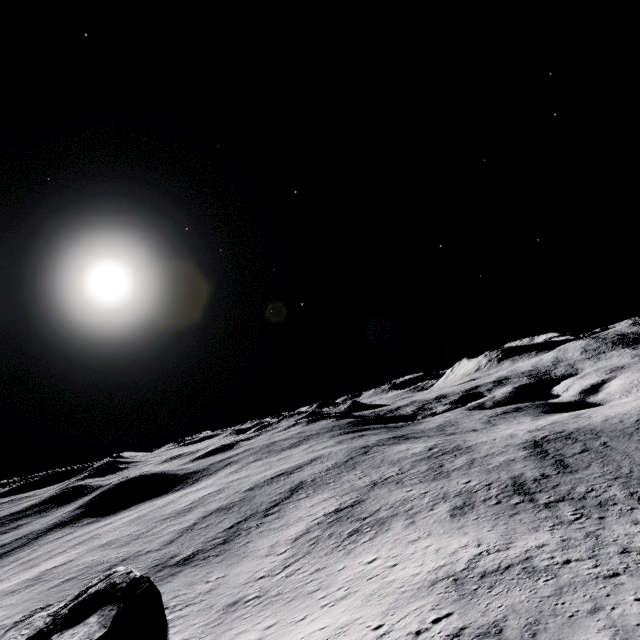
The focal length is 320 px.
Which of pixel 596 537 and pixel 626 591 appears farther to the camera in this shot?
pixel 596 537

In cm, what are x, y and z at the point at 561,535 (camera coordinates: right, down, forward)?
(1825, 1629, 2419)

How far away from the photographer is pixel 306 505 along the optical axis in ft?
174

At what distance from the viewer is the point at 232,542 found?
47781 mm

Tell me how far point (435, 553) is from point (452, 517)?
8.28 metres

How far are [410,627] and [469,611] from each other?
3287mm

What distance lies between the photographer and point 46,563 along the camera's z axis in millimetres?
69875

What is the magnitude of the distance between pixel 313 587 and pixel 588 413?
6517 cm

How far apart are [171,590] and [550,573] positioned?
41.1 m

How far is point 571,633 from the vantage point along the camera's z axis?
14109 millimetres

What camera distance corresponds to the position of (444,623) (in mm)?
16734

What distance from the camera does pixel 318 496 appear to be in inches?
2188

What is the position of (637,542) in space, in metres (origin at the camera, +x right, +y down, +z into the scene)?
(21.01, 14.72, 21.17)

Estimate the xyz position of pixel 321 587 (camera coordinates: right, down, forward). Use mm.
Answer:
(125, 22348, 26734)

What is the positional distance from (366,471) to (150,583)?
39493 millimetres

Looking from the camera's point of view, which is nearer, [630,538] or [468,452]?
[630,538]

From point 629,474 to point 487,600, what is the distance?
27230mm

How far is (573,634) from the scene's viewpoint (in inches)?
552

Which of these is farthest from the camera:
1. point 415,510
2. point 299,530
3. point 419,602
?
point 299,530

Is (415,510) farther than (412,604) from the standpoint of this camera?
Yes

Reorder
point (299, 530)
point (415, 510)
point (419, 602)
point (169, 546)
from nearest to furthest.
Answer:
point (419, 602) → point (415, 510) → point (299, 530) → point (169, 546)

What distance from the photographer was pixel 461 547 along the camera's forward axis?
25.6m

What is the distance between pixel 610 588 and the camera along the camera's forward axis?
16.6 metres
